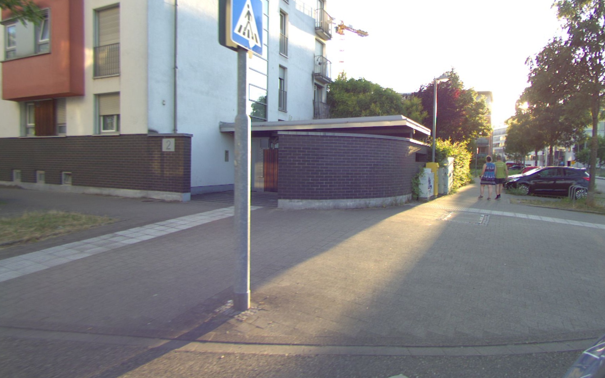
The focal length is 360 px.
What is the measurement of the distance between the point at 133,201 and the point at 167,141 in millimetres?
1964

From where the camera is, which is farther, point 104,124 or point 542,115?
point 542,115

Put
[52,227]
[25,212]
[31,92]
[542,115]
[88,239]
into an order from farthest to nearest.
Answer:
[542,115]
[31,92]
[25,212]
[52,227]
[88,239]

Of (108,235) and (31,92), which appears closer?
(108,235)

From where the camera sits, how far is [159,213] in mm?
8452

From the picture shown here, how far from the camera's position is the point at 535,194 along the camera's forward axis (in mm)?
16136

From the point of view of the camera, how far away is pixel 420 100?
2284 cm

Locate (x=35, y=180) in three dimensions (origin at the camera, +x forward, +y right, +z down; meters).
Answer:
(14.08, -10.36, -0.32)

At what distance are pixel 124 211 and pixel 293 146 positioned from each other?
4.40 m

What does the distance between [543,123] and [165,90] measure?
22726 millimetres

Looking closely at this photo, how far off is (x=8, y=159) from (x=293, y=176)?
42.9ft

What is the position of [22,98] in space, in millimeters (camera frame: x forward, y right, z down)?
(13646, -10625, -3307)

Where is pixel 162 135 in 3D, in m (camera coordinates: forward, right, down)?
(10.93, -4.25, -1.58)

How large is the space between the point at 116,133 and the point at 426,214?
9826 millimetres

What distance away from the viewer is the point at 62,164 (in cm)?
1319

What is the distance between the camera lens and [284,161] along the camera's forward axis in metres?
9.36

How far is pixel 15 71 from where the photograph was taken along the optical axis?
43.9 ft

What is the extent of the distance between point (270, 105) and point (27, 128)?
10.1 meters

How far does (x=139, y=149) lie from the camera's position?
11.4m

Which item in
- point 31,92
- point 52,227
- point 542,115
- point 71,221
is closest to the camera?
point 52,227

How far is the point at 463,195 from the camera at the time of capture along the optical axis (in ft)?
46.3

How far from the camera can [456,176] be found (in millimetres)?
17084

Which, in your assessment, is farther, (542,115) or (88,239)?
(542,115)
